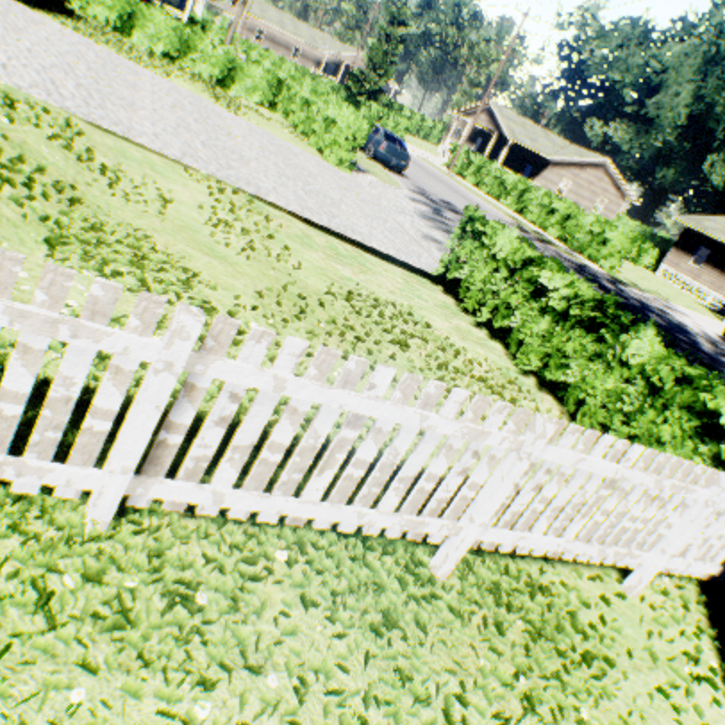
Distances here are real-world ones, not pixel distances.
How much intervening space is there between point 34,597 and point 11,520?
0.42 m

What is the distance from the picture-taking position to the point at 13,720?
2.36 meters

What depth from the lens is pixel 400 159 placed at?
26.7 m

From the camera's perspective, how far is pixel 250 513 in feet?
12.6

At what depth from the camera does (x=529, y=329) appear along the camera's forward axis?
996 cm

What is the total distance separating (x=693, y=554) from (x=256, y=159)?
40.0 ft

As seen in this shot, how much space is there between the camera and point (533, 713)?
3866mm

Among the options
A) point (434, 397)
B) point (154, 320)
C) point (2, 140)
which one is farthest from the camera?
point (2, 140)

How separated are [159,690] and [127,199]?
614 cm

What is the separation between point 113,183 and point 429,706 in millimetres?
6860

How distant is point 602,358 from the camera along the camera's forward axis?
852 cm

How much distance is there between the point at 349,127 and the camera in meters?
19.8

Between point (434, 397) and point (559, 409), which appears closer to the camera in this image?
point (434, 397)

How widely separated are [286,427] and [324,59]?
80.9m

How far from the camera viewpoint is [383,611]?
3.83 metres

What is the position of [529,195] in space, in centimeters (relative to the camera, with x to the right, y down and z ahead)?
(1094, -1103, 3580)

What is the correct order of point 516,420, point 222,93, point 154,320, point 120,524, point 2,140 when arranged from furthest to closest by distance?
point 222,93, point 2,140, point 516,420, point 120,524, point 154,320

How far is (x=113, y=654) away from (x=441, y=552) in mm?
2375

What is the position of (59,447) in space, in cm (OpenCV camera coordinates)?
(-173, 46, 345)

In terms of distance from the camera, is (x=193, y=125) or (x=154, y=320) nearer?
(x=154, y=320)

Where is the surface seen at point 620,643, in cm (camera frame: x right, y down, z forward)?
(218, 233, 496)

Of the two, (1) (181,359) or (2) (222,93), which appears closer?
(1) (181,359)

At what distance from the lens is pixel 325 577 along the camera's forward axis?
373cm
